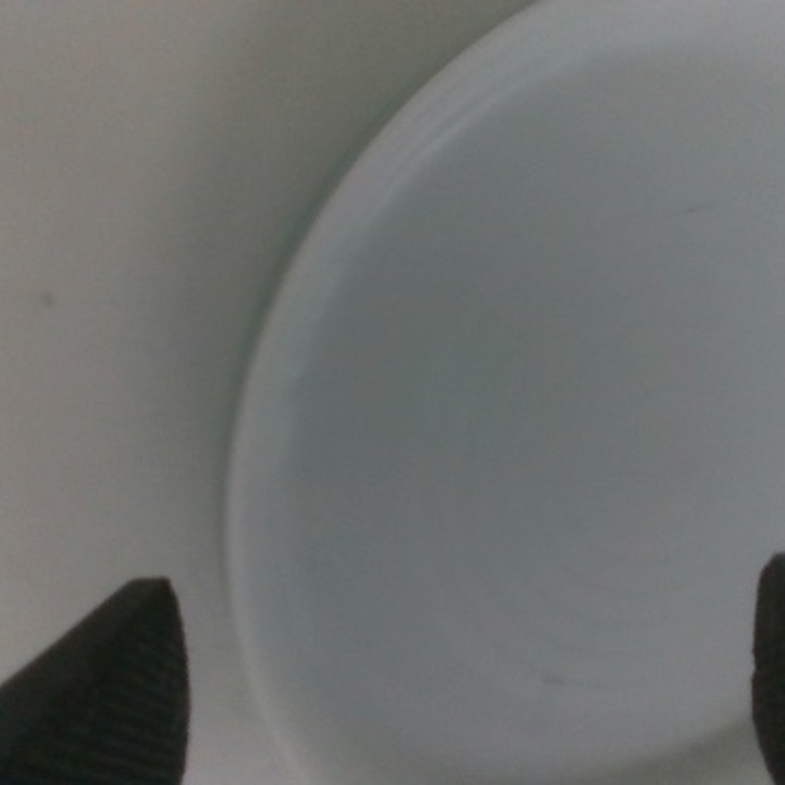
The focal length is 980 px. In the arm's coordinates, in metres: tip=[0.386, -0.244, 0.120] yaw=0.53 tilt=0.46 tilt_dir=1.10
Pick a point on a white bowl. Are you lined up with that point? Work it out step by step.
White bowl: at (622, 393)
Where the gripper would land: (316, 497)
Error right in the image ≈ 0.069 m
Error up in the image ≈ 0.014 m
Image right, in the arm's axes = (cos(yaw), sin(yaw)) = (cos(0.53), sin(0.53)) = (0.863, 0.506)
Image up, in the arm's axes = (-sin(yaw), cos(yaw)) = (-0.506, 0.863)
Move = error right × image right + error up × image up = 0.069 × (0.863, 0.506) + 0.014 × (-0.506, 0.863) = (0.052, 0.047) m
New position = tip + move = (0.386, -0.244) + (0.052, 0.047) = (0.438, -0.197) m
Length of the move = √(0.052² + 0.047²) = 0.070 m
Lined up (within 0.02 m)? 0.070 ≥ 0.02, so no
